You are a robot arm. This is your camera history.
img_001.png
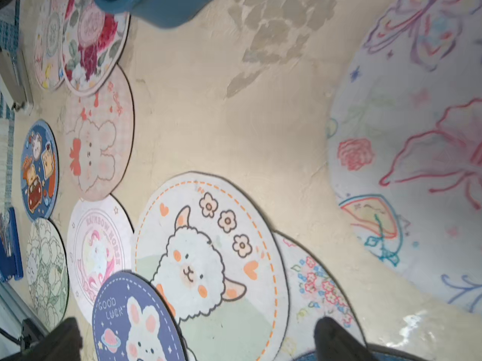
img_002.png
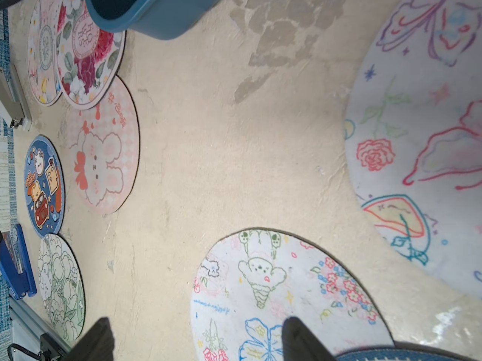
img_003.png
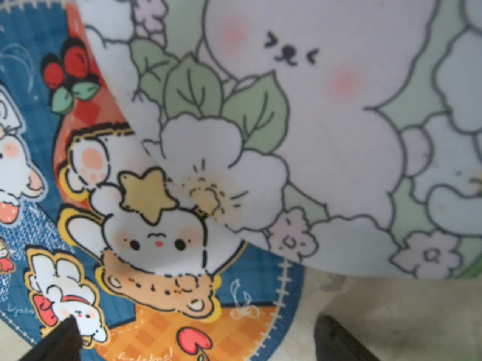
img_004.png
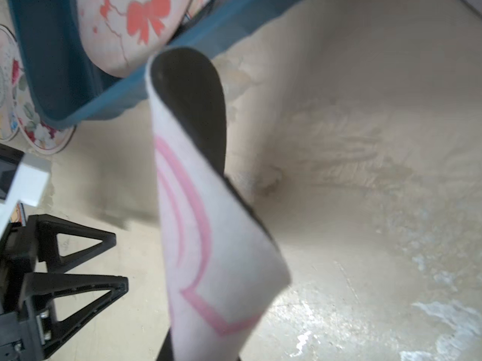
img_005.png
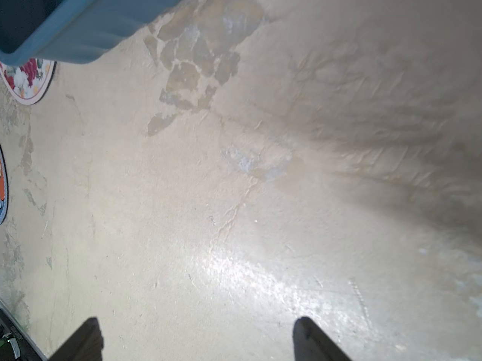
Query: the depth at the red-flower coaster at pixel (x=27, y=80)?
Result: That's 0.288 m.
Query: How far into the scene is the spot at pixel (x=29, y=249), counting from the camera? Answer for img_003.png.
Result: It's about 0.107 m away.
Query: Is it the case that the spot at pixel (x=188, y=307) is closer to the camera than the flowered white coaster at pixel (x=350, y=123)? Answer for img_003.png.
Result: no
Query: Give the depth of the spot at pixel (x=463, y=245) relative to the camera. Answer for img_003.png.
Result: I'd say 0.083 m.
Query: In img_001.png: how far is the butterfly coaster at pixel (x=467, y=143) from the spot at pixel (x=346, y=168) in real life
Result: It comes to 0.055 m.
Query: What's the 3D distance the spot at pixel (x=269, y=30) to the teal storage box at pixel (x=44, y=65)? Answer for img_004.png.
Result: Roughly 0.231 m in a straight line.
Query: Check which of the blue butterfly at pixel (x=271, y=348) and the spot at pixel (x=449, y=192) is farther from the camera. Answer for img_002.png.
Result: The blue butterfly at pixel (x=271, y=348) lies farther out.
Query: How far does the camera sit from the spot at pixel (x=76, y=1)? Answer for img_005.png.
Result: 0.121 m or so.
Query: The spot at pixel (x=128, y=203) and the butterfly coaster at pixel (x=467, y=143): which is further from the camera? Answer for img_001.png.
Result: I think the spot at pixel (x=128, y=203).
